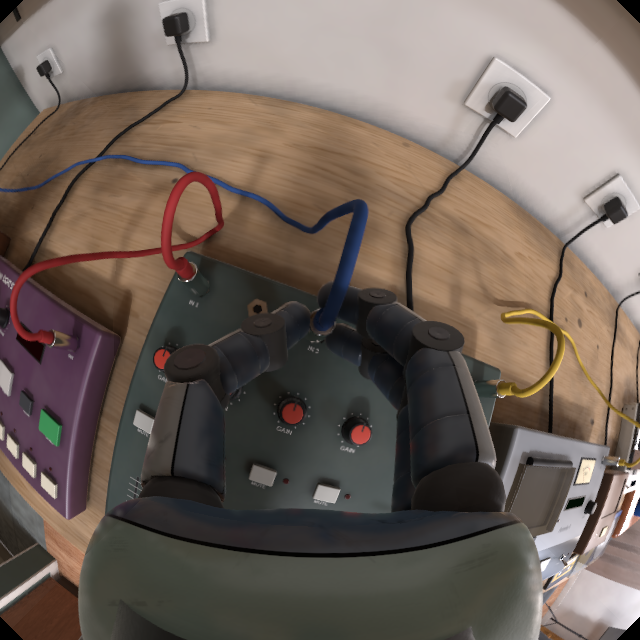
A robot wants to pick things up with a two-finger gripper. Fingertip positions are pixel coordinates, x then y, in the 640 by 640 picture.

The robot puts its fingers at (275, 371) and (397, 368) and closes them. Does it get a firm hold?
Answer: No

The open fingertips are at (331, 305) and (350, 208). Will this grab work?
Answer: No

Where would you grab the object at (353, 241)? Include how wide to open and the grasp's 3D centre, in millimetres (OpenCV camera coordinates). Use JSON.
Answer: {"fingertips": [[308, 240], [374, 247]], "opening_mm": 31, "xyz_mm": [10, -34, 115]}

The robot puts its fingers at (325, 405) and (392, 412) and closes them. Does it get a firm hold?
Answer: No

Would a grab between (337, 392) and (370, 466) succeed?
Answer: Yes

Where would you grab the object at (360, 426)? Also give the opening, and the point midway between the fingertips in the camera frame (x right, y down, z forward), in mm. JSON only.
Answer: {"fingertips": [[334, 453], [374, 408]], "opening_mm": 39, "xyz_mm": [23, 72, 159]}

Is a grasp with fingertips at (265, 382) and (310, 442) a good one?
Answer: Yes

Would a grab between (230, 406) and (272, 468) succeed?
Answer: No

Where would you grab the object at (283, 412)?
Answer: [[259, 411], [324, 409]]

